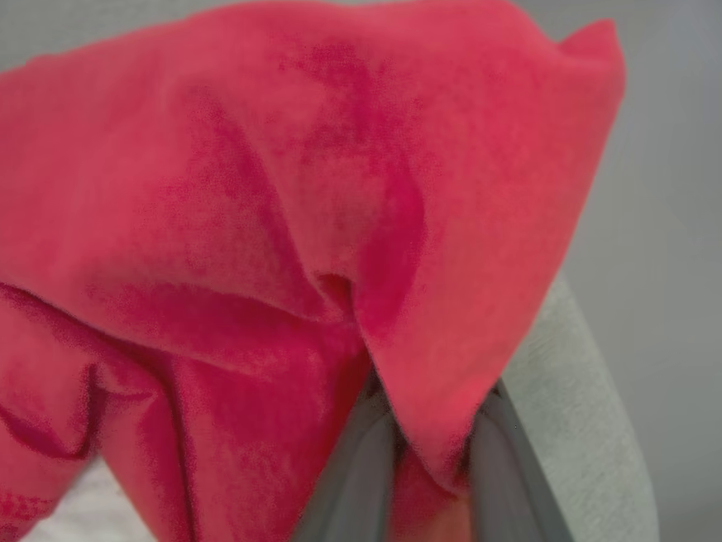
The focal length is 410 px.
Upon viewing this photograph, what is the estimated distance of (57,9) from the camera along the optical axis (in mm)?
200

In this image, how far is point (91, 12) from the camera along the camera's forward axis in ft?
0.66

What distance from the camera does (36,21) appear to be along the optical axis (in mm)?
197

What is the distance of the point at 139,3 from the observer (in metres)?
0.20
